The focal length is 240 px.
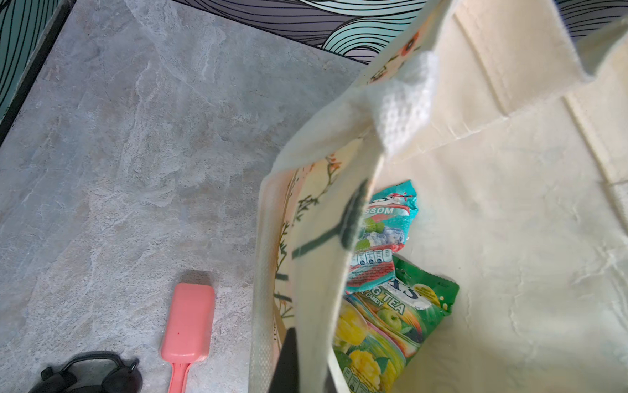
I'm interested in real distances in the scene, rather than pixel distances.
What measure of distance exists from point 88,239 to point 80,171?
0.281 ft

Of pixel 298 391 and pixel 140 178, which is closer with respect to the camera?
pixel 298 391

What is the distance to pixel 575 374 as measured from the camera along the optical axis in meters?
0.202

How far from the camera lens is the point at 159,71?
36.4 centimetres

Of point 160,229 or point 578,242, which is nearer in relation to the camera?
point 578,242

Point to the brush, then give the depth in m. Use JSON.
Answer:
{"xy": [188, 323], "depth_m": 0.251}

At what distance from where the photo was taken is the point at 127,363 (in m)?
0.245

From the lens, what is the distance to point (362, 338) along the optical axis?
22.6 cm

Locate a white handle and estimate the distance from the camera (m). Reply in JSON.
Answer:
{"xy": [405, 104], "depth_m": 0.060}

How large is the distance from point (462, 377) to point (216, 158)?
1.229 feet

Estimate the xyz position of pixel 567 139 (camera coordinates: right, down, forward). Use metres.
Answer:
(0.181, -0.038, 0.186)

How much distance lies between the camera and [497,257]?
25.1 cm

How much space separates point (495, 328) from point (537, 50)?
228mm

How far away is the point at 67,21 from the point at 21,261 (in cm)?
33.0

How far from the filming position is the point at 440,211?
0.913ft

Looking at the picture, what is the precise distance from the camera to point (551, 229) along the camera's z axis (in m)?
0.225

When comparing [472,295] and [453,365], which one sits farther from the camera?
[472,295]

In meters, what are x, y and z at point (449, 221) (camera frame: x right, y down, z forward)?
(0.148, 0.026, 0.274)

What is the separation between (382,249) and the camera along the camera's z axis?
277 mm
